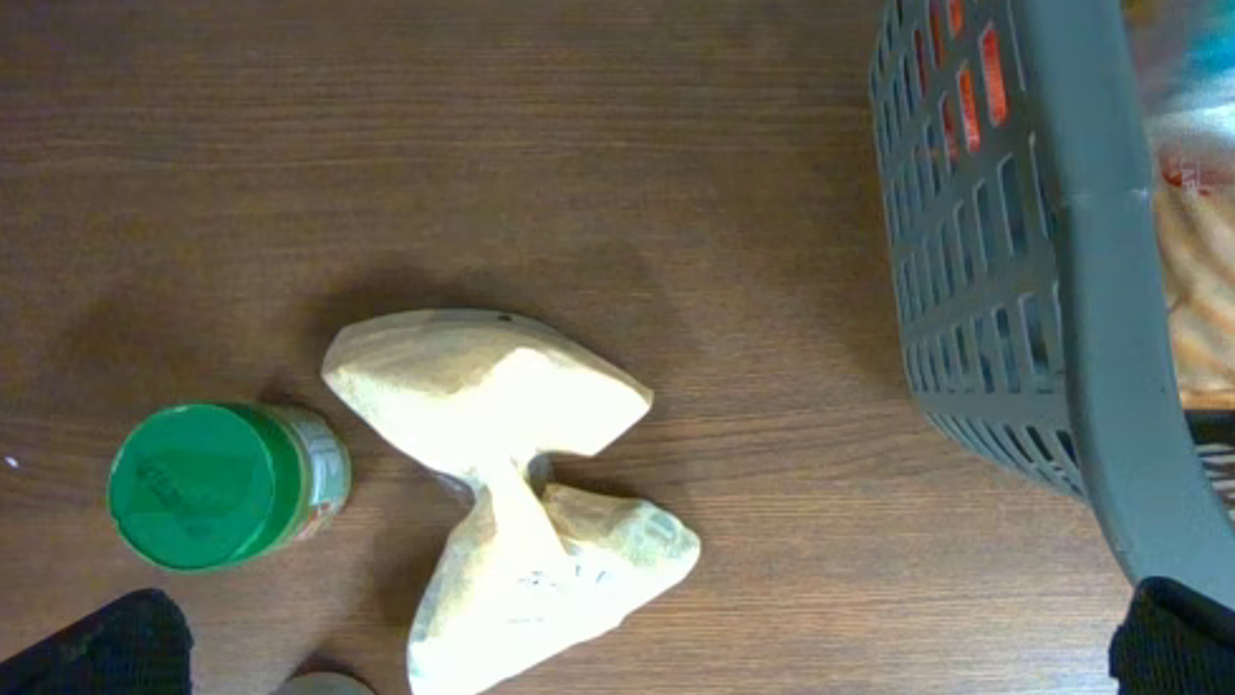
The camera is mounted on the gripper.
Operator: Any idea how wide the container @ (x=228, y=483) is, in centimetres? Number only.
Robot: 6.2
